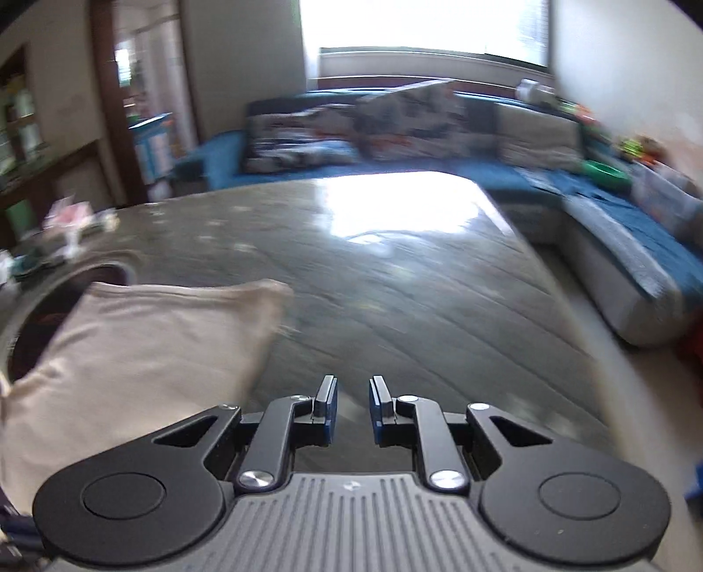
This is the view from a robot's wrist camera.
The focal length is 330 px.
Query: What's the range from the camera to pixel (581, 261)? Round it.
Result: 124cm.
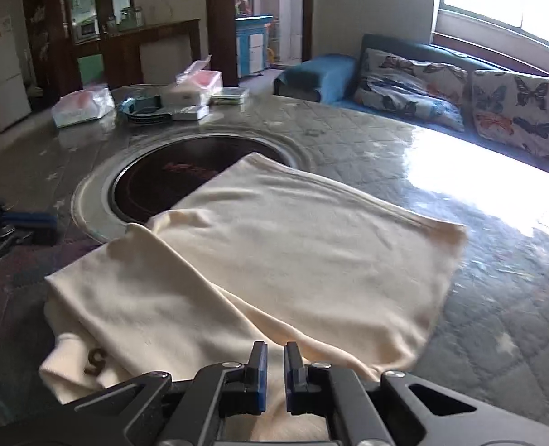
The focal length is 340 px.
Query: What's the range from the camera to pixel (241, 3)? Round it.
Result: 337cm.
